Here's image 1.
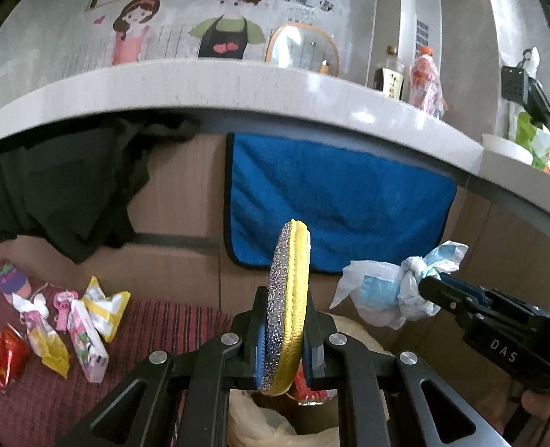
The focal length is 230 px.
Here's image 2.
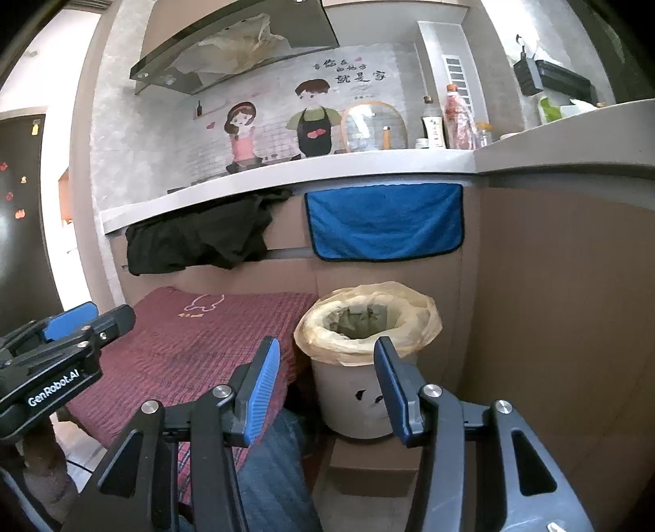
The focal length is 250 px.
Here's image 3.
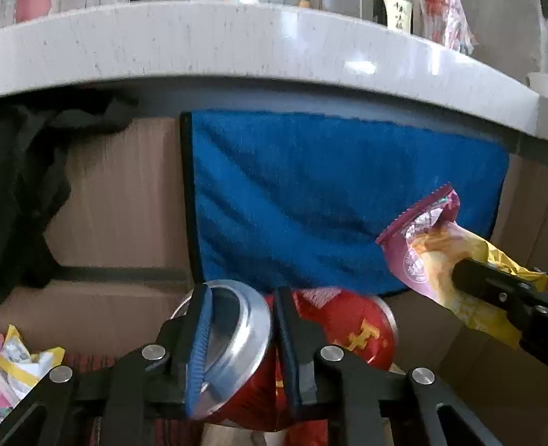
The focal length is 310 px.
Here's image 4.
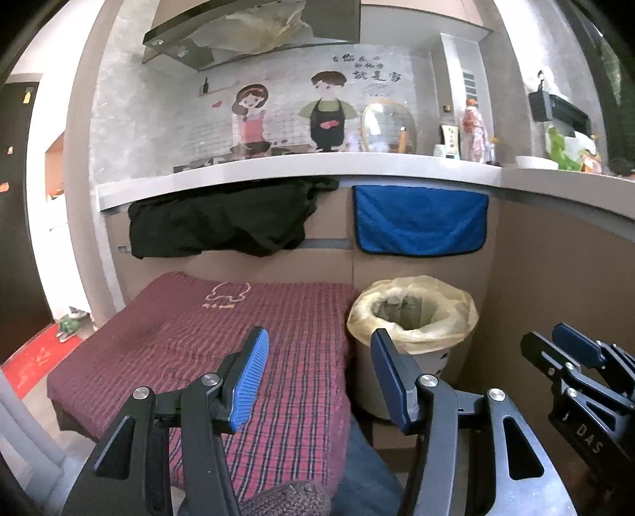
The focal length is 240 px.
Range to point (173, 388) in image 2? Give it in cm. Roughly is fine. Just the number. 33
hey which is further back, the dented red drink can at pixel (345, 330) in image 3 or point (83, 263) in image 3 point (83, 263) in image 3
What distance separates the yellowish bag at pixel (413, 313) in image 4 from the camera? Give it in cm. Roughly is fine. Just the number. 59
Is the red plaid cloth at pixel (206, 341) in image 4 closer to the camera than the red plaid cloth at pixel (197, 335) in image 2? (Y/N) Y.
